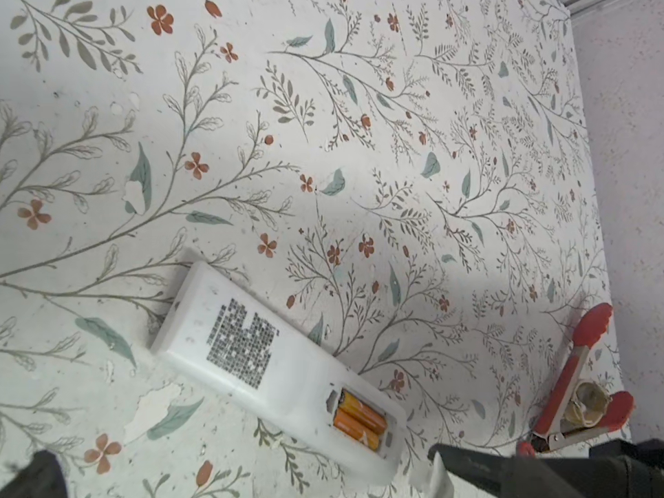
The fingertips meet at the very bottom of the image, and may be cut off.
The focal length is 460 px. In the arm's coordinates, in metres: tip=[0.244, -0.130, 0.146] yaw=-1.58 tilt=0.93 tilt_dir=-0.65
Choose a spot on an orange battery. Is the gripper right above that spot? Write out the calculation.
Orange battery: at (345, 421)
Going straight down, the gripper lands at: (76, 406)
Gap right in the picture ≈ 0.144 m
Gap up in the picture ≈ -0.019 m
Picture right, in the arm's axes = (cos(yaw), sin(yaw)) = (cos(-1.58), sin(-1.58)) = (-0.009, -1.000)
Picture up, in the arm's axes = (-sin(yaw), cos(yaw)) = (1.000, -0.009)
Move = gap right * picture right + gap up * picture up = 0.144 * (-0.009, -1.000) + (-0.019) * (1.000, -0.009) = (-0.020, -0.144) m
Target = tip + move = (0.244, -0.130) + (-0.020, -0.144) = (0.224, -0.274) m
Length of the move = sqrt((-0.020)^2 + (-0.144)^2) = 0.145 m
Lined up (within 0.02 m)? 0.145 >= 0.02, so no
